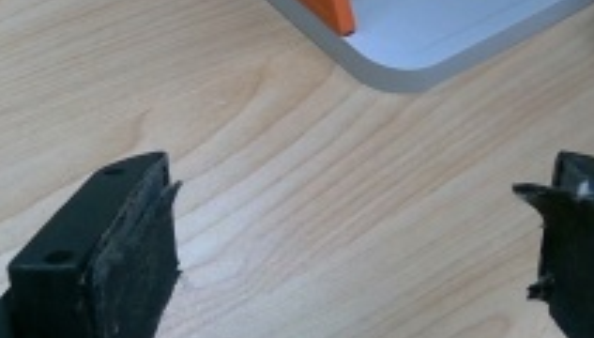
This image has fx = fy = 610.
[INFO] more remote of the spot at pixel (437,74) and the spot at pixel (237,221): the spot at pixel (437,74)
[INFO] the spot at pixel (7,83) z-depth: 9.1 inches
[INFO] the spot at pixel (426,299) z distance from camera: 7.1 inches
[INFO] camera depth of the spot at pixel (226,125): 8.8 inches
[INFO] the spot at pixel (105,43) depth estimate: 9.8 inches
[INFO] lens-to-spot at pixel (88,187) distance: 3.7 inches
